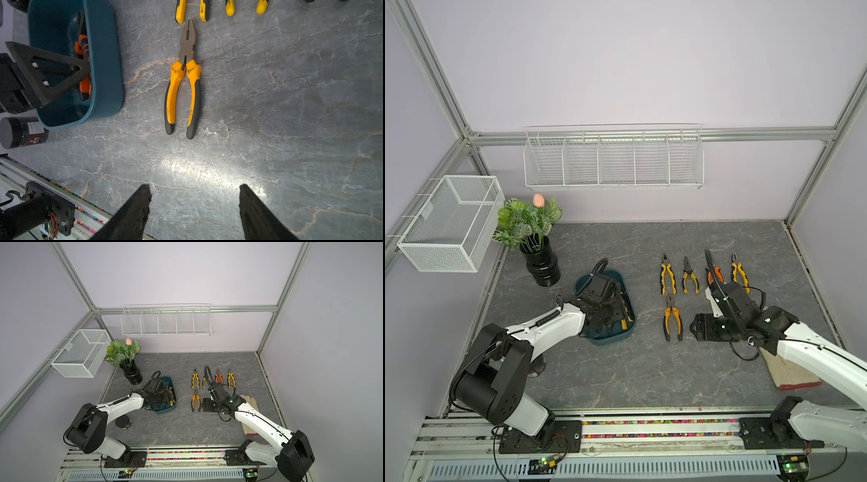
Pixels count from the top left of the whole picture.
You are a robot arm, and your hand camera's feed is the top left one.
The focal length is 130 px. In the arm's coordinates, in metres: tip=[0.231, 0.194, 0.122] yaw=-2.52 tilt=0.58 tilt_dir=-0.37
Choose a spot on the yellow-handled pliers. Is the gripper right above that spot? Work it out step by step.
Yellow-handled pliers: at (174, 89)
Going straight down, the gripper lands at: (218, 154)
Offset right in the picture ≈ -0.067 m
Offset up in the picture ≈ 0.092 m
Picture right, in the arm's axes = (cos(yaw), sin(yaw)) = (cos(-2.52), sin(-2.52)) = (-0.813, -0.582)
Picture up, in the arm's axes = (-sin(yaw), cos(yaw)) = (0.582, -0.813)
Move = offset right × picture right + offset up × picture up = -0.067 × (-0.813, -0.582) + 0.092 × (0.582, -0.813) = (0.108, -0.036) m
Target = tip + move = (0.231, 0.194) + (0.108, -0.036) = (0.339, 0.158) m
Distance to move = √(0.108² + (-0.036)²) = 0.114 m
Lined up (within 0.02 m)? 0.114 ≥ 0.02, so no
